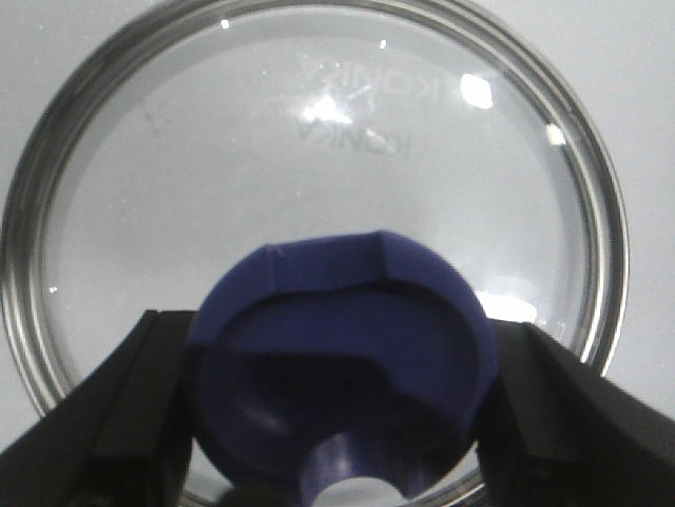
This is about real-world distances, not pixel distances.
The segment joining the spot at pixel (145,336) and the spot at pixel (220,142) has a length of 6.9 centimeters.
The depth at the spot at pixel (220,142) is 14.8 centimeters.
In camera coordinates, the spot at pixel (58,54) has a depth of 14.1 centimeters.
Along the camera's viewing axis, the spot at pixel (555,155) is 15.5 centimeters out.
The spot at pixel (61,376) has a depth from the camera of 15.3 centimeters.
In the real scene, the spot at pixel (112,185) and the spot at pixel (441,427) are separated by 11.1 centimeters, point to point.
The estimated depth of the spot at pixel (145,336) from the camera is 9.5 centimeters.
